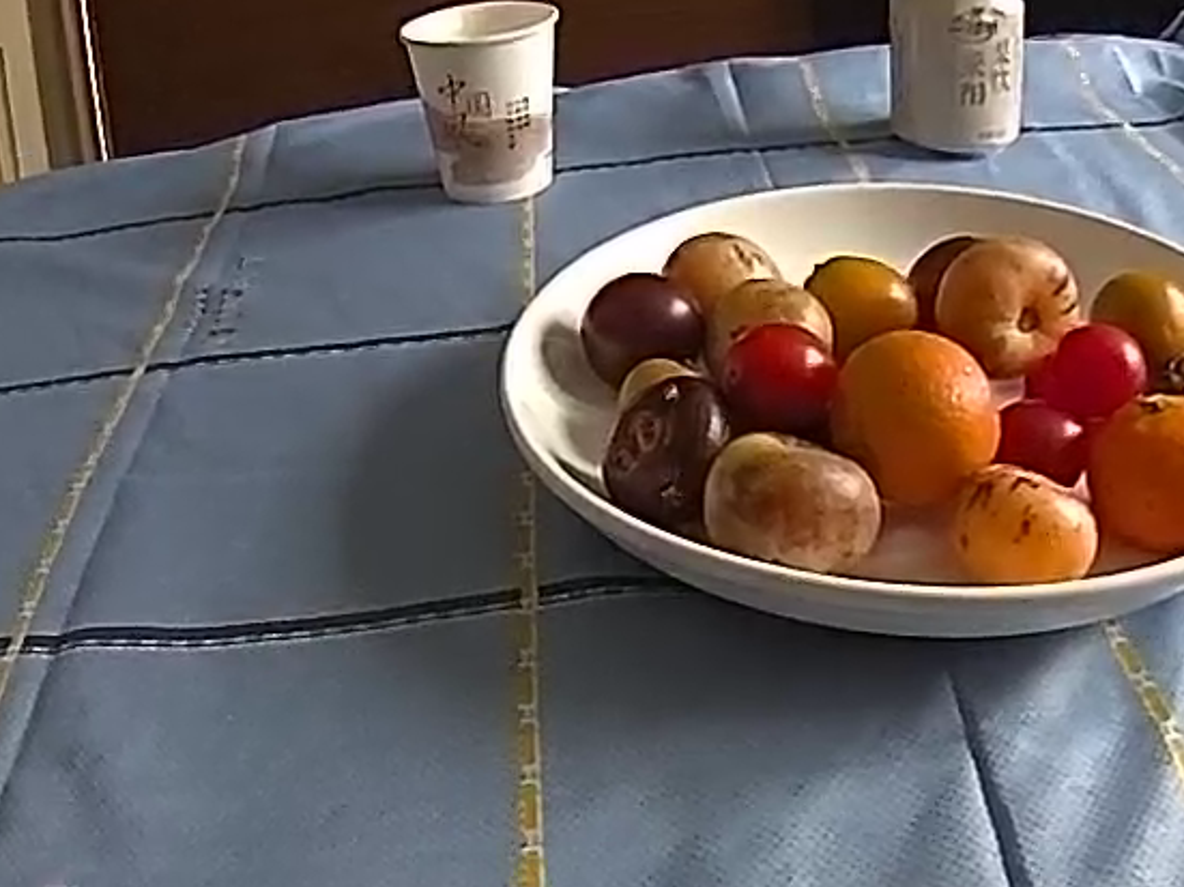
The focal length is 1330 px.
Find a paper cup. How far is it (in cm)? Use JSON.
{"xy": [475, 59], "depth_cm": 55.9}
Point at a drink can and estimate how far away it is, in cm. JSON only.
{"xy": [955, 11], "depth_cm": 57.7}
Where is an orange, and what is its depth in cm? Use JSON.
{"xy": [1170, 467], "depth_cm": 33.5}
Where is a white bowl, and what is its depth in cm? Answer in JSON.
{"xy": [894, 213], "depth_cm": 49.9}
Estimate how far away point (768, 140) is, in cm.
65.3
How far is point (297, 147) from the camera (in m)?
0.67
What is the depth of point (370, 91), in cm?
135.4
